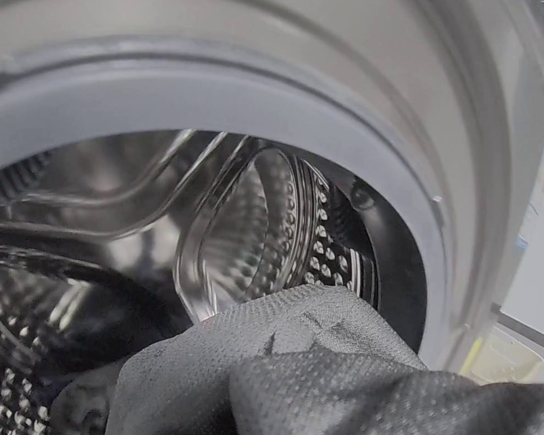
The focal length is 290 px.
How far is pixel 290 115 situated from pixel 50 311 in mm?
406

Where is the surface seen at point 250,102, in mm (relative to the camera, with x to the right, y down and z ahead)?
(-5, -28, 68)

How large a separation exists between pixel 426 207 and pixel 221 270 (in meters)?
0.326

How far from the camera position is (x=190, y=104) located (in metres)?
0.062

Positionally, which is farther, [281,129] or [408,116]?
[408,116]

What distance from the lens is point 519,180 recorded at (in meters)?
0.161

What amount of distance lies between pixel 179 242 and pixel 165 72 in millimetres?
311

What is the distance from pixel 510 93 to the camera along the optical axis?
0.124 metres

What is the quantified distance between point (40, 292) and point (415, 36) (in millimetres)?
434

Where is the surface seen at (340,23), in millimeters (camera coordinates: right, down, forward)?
(20, -62, 80)

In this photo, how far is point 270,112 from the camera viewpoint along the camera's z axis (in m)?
0.071

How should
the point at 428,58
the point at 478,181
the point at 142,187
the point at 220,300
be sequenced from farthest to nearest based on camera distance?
the point at 220,300 → the point at 142,187 → the point at 478,181 → the point at 428,58

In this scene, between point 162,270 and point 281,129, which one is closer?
point 281,129

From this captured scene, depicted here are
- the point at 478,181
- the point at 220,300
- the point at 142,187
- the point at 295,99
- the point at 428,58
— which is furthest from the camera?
the point at 220,300

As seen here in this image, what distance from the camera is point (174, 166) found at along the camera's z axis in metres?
0.336

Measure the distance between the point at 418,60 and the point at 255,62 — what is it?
0.230ft

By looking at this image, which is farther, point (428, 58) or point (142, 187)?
point (142, 187)

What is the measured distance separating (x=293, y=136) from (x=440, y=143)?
0.272ft

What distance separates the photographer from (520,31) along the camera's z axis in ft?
0.369

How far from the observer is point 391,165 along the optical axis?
9.6 centimetres

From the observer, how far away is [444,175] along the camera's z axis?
0.411 ft

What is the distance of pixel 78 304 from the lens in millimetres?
327

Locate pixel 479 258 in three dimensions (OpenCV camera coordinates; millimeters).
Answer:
(144, 26, 169)
